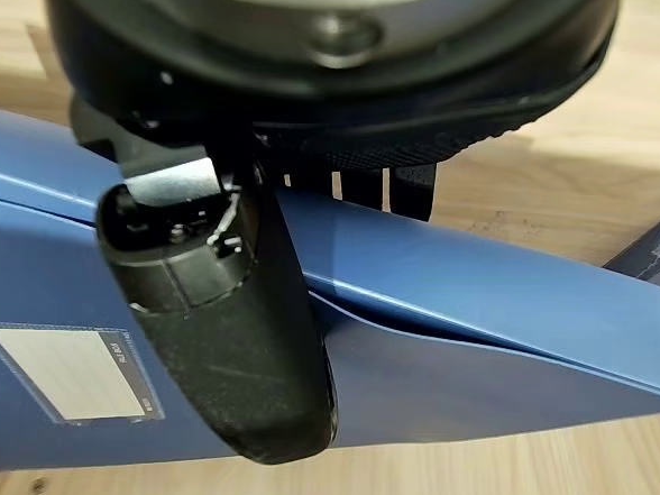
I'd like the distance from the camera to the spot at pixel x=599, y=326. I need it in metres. Around 0.095 metres
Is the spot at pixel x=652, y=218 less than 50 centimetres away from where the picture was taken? Yes
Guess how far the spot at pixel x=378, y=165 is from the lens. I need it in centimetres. Around 8.2 centimetres
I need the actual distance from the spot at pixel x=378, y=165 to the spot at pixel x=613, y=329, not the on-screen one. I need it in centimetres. Around 8.0 centimetres
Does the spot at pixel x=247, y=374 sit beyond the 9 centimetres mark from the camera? No
